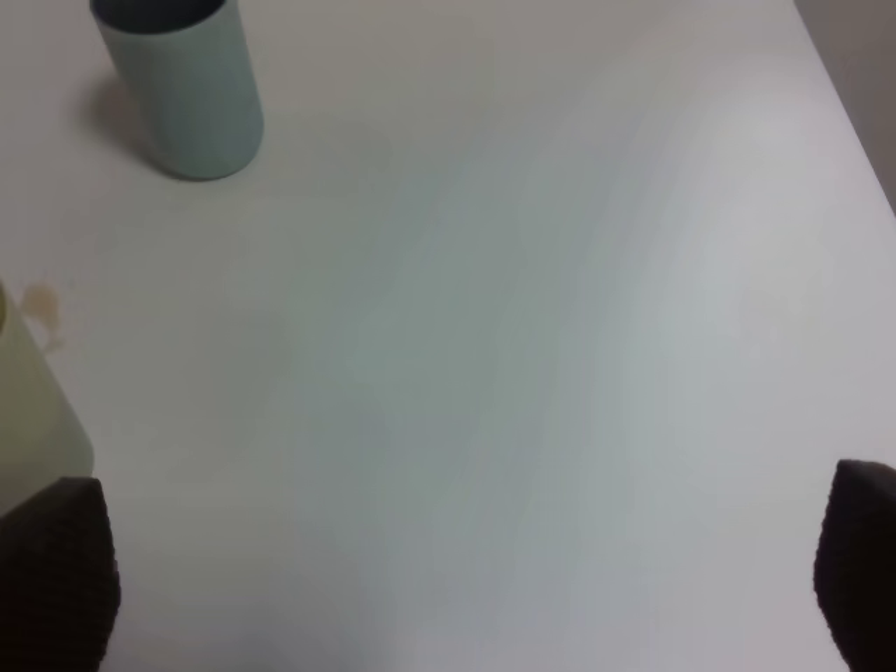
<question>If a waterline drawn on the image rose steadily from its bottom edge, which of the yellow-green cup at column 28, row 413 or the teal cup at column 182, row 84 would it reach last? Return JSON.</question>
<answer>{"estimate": "the teal cup"}</answer>
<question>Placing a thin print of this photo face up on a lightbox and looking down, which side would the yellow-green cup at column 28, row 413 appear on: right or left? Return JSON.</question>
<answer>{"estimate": "left"}</answer>
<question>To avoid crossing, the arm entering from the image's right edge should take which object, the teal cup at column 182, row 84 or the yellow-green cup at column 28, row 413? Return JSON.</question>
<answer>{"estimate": "the teal cup"}</answer>
